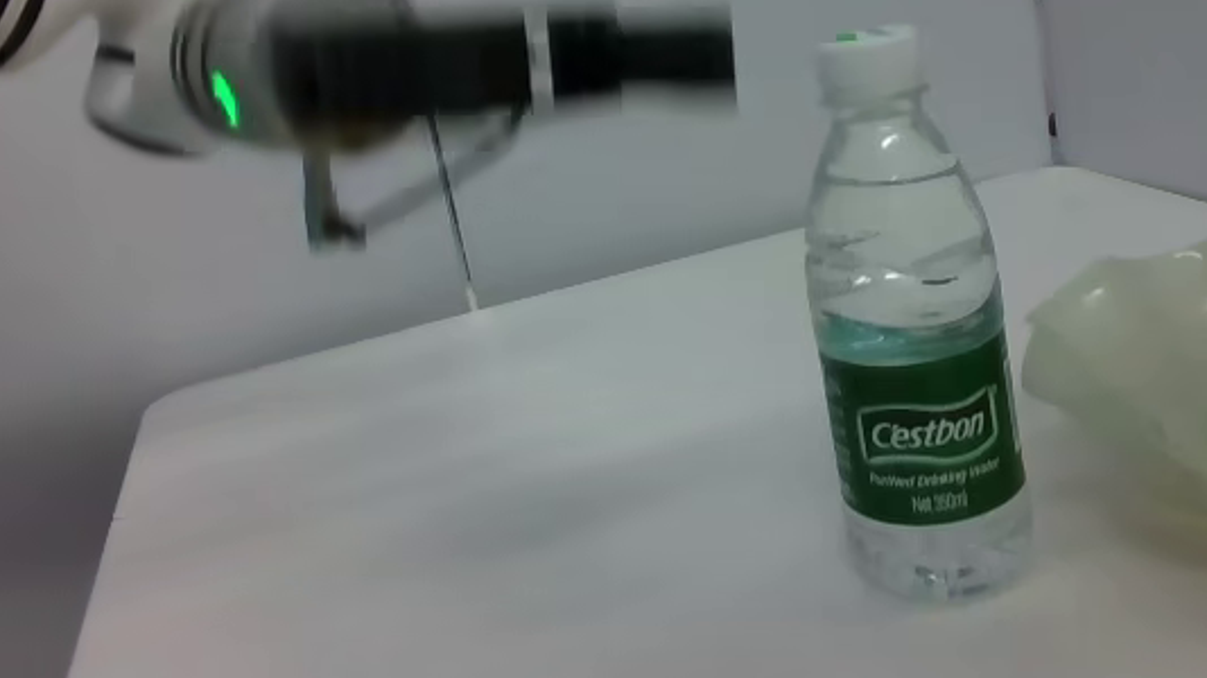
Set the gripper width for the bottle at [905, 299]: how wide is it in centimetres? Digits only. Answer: 6
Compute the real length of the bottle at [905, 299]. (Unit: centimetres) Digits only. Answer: 18
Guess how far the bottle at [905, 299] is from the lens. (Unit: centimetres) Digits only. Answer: 41
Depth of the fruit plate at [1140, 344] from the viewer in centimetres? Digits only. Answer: 53
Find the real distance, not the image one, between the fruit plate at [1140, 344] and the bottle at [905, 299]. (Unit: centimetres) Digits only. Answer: 16
